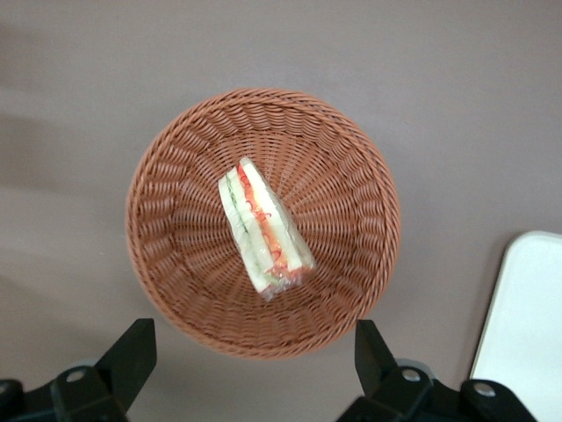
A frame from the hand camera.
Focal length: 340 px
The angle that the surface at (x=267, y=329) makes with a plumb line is 32 degrees.
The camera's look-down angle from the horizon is 83 degrees.
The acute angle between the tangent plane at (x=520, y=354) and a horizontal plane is 0 degrees.
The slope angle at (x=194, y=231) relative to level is 0 degrees.
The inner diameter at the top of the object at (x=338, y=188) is 27.4 centimeters.
